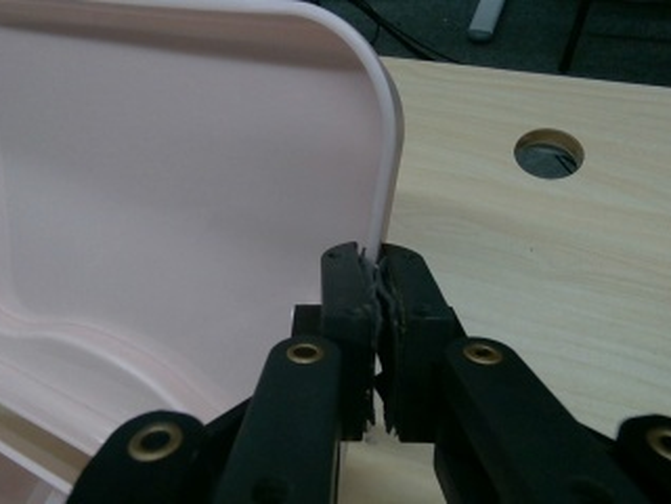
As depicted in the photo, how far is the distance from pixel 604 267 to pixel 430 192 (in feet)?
0.419

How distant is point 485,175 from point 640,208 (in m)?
0.105

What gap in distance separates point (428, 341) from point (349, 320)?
1.4cm

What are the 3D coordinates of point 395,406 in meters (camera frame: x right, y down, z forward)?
(0.011, 0.027, 0.081)

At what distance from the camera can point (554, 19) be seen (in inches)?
50.21

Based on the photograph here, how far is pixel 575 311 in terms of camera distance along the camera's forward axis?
28.9 cm

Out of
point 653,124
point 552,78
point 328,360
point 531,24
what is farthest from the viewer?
point 531,24

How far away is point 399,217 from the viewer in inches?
13.56

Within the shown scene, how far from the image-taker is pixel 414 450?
26.8 cm

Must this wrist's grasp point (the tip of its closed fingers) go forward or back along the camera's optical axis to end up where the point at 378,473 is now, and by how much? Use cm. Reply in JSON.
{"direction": "forward", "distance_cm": 15.3}

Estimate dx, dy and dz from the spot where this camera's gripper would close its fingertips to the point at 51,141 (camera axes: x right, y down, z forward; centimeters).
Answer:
(-13.5, -5.8, 9.0)

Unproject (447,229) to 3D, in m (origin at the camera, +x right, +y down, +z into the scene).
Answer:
(0.081, -0.016, 0.332)

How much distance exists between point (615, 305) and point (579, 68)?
1.109 m

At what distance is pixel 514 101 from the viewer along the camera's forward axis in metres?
0.377

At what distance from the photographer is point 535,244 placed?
315 mm

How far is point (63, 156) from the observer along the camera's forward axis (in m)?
0.201

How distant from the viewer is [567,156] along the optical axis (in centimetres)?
34.8

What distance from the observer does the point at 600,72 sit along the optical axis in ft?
3.765

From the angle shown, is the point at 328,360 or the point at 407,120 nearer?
the point at 328,360

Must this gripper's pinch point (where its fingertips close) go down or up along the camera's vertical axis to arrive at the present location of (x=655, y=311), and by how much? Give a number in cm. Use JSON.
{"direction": "down", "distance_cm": 2.8}

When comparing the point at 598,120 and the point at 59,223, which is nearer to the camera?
the point at 59,223

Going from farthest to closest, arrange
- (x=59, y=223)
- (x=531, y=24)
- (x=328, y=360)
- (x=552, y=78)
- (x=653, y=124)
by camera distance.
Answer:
1. (x=531, y=24)
2. (x=552, y=78)
3. (x=653, y=124)
4. (x=59, y=223)
5. (x=328, y=360)

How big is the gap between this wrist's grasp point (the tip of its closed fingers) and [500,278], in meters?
0.221

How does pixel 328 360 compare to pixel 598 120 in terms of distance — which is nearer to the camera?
pixel 328 360

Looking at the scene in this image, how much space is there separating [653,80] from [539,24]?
1.127 feet

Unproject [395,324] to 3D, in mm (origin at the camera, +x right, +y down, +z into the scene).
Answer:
(11, 13, 84)

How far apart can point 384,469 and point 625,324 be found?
171mm
